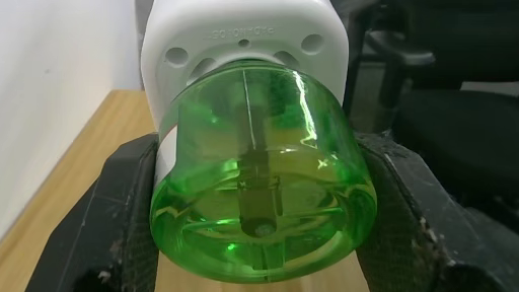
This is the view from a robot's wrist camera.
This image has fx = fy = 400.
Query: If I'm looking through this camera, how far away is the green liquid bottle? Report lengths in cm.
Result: Depth: 6.9 cm.
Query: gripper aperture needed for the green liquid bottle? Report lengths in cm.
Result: Around 3.9 cm, I'd say.
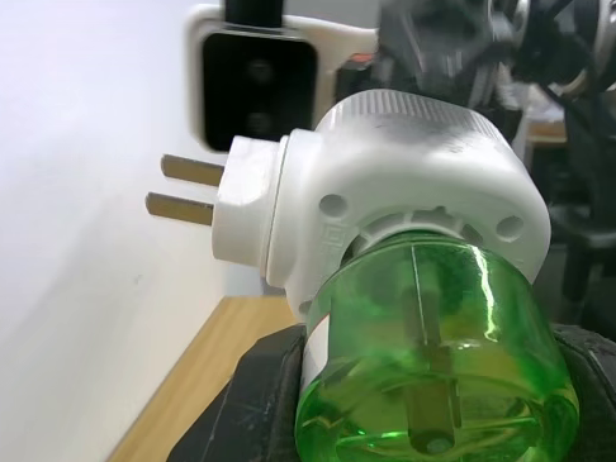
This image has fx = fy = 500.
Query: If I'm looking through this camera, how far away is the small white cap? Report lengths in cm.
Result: Depth: 10.0 cm.
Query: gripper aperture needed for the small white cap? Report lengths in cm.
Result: Around 1.1 cm, I'd say.
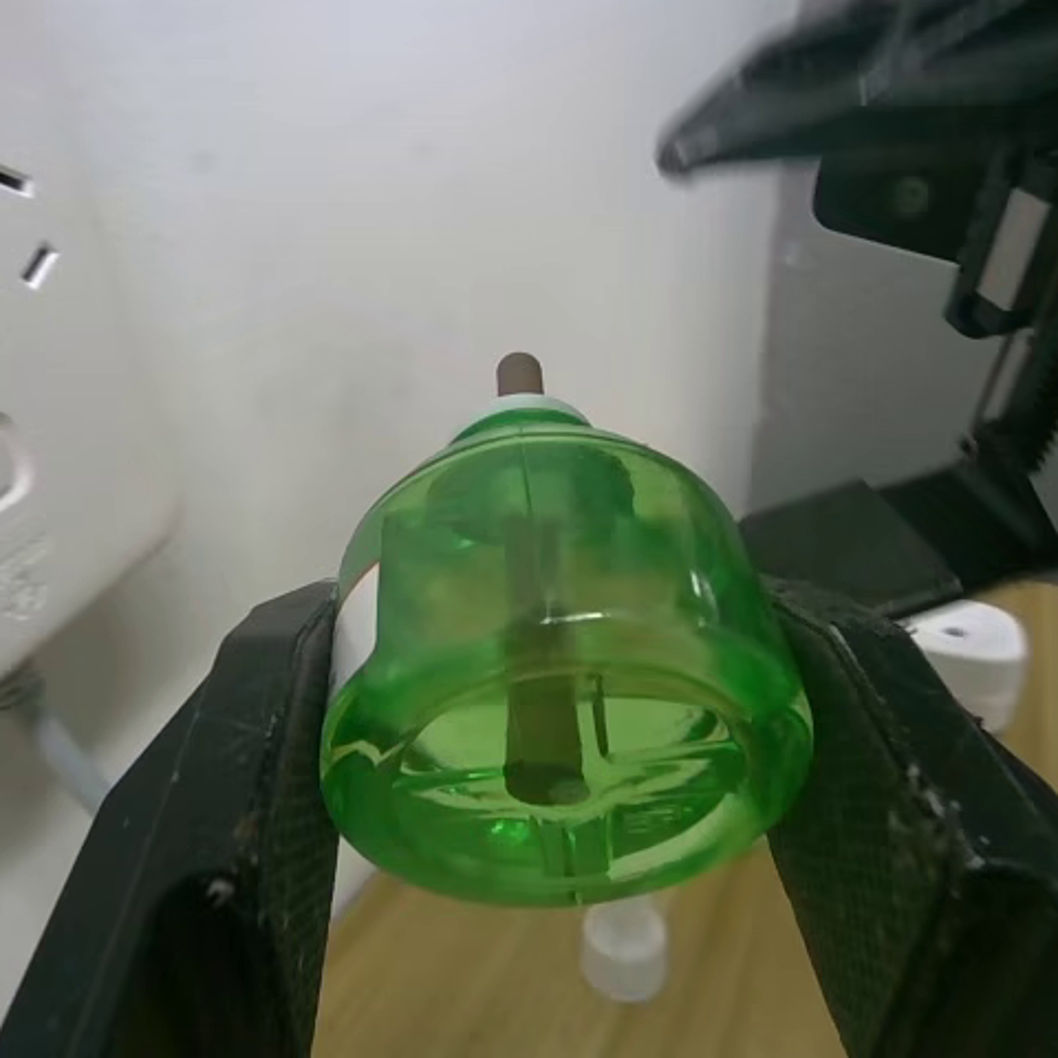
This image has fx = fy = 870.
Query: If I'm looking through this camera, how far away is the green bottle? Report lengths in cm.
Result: Depth: 7.0 cm.
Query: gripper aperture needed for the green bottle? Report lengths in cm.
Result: Around 4.7 cm, I'd say.
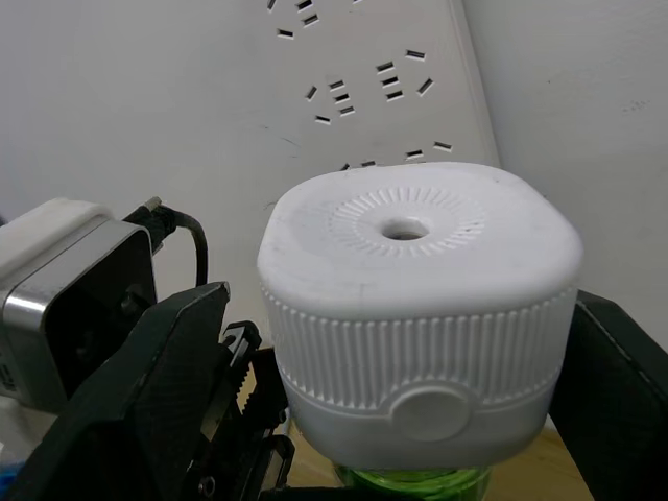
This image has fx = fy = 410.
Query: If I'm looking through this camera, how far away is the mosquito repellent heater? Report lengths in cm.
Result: Depth: 5.9 cm.
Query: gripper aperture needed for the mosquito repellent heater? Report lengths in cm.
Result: Around 5.0 cm, I'd say.
